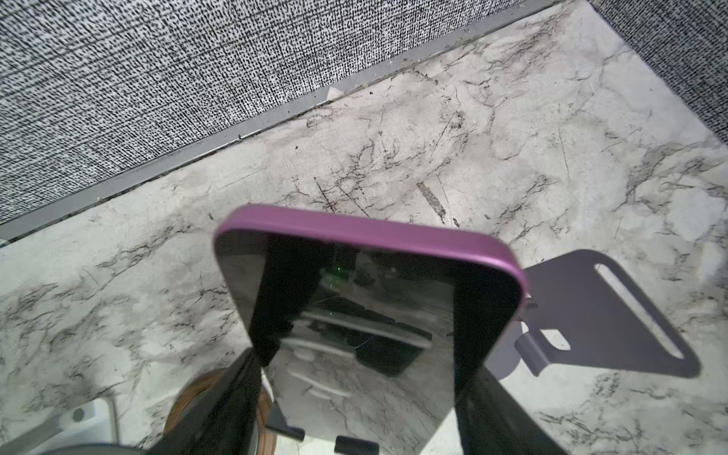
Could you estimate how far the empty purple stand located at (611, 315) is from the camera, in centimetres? 12.0 centimetres
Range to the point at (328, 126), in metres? 0.287 metres
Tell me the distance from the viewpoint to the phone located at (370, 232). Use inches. 2.1 inches
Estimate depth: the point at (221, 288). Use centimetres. 24.5 centimetres
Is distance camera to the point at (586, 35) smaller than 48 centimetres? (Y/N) Y
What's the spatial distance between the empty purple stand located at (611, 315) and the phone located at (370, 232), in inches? 5.6 inches
